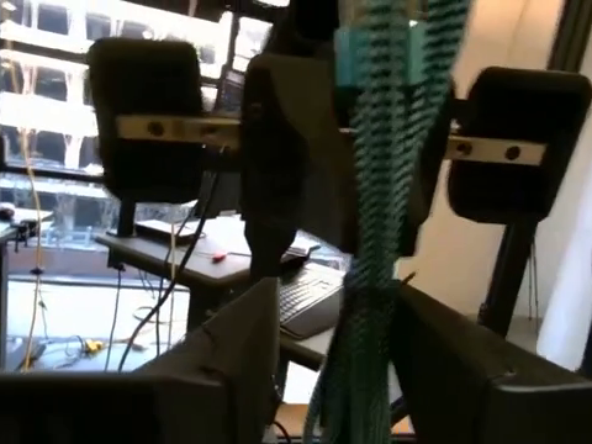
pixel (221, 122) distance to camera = 15.4 centimeters
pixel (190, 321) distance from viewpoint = 98.5 centimeters
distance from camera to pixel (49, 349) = 222.8 centimeters
